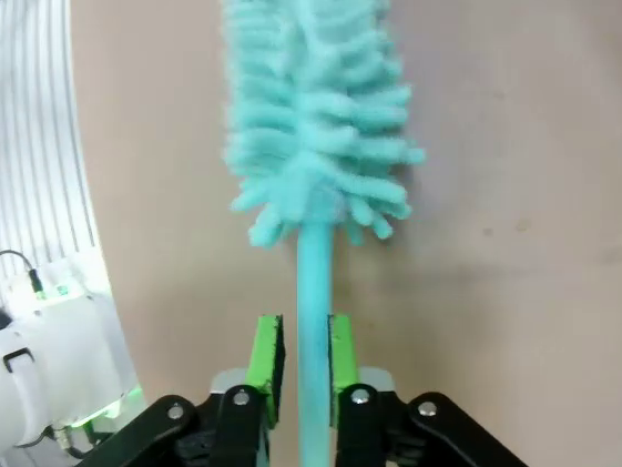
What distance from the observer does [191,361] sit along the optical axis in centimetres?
27.0

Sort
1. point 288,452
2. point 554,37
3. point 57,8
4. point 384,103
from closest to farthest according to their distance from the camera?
point 384,103 → point 554,37 → point 288,452 → point 57,8

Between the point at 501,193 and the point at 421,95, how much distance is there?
7.7 cm

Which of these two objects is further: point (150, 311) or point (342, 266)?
point (150, 311)

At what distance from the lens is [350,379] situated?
0.357ft

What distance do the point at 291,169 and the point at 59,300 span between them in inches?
14.56

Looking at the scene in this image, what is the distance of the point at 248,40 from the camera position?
174 mm

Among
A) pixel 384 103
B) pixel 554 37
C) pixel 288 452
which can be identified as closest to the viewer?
pixel 384 103

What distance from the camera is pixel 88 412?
0.37 meters

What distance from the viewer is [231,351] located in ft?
0.87

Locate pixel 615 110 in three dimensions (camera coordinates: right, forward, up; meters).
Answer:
(0.204, 0.202, 0.082)

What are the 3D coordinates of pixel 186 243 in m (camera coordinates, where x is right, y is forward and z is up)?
(-0.085, 0.266, -0.007)

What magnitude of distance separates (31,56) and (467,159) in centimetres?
60.5

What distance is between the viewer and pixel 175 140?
26.3 cm

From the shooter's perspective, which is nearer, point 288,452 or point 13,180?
point 288,452

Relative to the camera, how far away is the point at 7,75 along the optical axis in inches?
18.40

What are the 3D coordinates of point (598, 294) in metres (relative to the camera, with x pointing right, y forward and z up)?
(0.189, 0.214, -0.039)

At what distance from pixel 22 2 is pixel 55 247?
431mm

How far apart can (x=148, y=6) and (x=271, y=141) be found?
7.79 inches

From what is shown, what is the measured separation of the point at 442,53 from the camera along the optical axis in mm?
225

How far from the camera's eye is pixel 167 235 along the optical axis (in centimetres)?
26.8

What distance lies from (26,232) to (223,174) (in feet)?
1.33

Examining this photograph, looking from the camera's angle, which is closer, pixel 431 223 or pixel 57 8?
pixel 431 223
